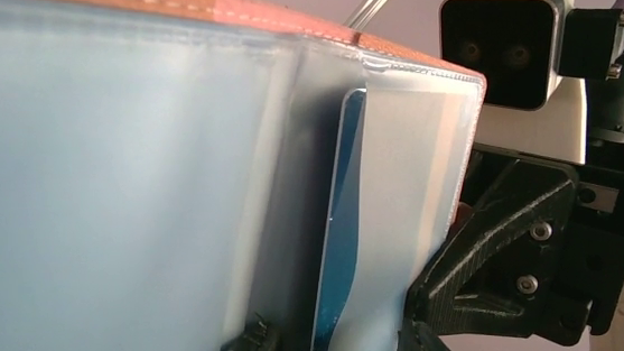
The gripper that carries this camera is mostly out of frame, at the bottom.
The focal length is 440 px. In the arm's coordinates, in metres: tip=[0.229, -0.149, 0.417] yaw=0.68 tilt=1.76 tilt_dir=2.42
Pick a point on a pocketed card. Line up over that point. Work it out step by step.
Pocketed card: pixel (333, 259)
Where the gripper would land: (340, 344)
Error right in the image ≈ -0.016 m
Error up in the image ≈ -0.010 m (measured parallel to the ground, though from here the point appears above the landing spot)
Image right, in the arm's axes = (cos(yaw), sin(yaw)) = (cos(0.68), sin(0.68)) = (0.778, 0.629)
Image up, in the arm's axes = (-sin(yaw), cos(yaw)) = (-0.629, 0.778)
Move = error right × image right + error up × image up = -0.016 × (0.778, 0.629) + (-0.010) × (-0.629, 0.778) = (-0.006, -0.018) m
New position = tip + move = (0.229, -0.149) + (-0.006, -0.018) = (0.223, -0.167) m
Distance to move = √((-0.006)² + (-0.018)²) = 0.019 m
Lined up before the move (within 0.02 m)? 0.019 < 0.02, so yes
